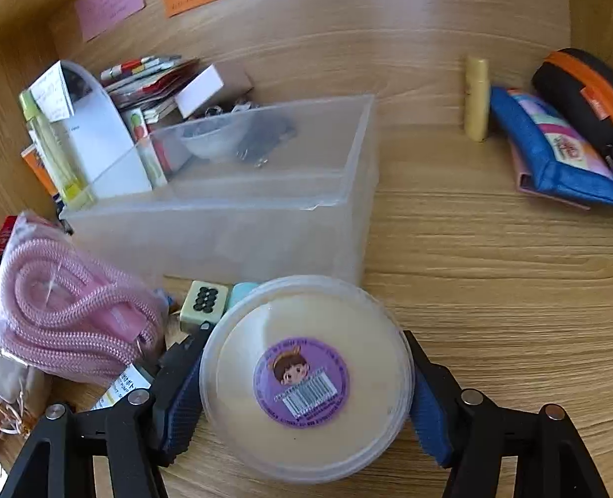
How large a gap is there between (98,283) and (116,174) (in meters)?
0.181

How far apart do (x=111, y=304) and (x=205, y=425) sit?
8.7 cm

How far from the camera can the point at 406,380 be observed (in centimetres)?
8.4

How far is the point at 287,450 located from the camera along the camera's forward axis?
0.252 ft

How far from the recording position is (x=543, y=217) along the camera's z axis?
0.673 feet

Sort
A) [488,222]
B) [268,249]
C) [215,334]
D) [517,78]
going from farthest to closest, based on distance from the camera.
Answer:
[517,78]
[488,222]
[268,249]
[215,334]

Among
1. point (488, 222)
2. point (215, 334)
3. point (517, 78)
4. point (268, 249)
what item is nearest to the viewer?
point (215, 334)

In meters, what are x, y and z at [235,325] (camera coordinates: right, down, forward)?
(-0.023, 0.025, 0.097)

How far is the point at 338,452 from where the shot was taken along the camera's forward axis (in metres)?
0.075

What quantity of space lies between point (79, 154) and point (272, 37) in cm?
32.0

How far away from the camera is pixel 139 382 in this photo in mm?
121

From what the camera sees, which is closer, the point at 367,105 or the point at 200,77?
the point at 367,105

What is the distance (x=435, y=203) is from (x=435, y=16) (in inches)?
9.29

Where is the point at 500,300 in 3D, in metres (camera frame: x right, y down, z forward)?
(0.122, 0.032, 0.164)

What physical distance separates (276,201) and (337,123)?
153 millimetres

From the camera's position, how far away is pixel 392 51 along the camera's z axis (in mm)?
305

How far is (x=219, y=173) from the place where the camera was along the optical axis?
0.350 metres

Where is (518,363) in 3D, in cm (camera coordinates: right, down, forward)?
(11.8, 6.2, 13.2)

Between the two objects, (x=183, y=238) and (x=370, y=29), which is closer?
(x=183, y=238)

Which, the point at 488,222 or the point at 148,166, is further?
the point at 148,166

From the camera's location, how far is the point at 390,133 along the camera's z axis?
35.6 cm

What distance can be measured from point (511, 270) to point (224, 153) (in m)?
0.310

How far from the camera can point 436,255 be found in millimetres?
201
